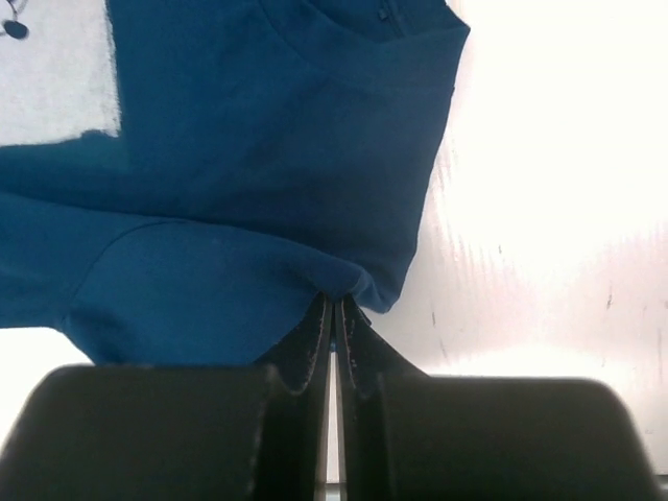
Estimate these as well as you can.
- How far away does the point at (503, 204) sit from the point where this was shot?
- 19.5 cm
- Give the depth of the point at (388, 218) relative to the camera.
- 20.0 cm
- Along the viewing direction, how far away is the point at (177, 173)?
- 22.2 cm
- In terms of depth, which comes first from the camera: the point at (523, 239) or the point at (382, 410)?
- the point at (382, 410)
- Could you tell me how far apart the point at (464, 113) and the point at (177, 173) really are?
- 15.2 cm
